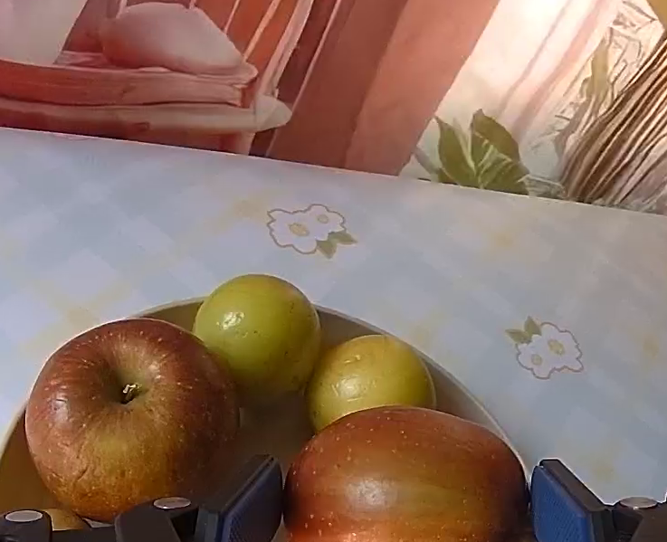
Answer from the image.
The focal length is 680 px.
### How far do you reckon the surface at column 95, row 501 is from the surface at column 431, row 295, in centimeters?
approx. 20.6 centimeters

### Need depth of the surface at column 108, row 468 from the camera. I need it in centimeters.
approx. 17.0 centimeters

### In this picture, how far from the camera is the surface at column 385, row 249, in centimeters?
approx. 34.7 centimeters

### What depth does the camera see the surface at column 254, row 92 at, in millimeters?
approx. 448 millimeters

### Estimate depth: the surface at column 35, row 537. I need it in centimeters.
approx. 8.5 centimeters

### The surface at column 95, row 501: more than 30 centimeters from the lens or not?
no

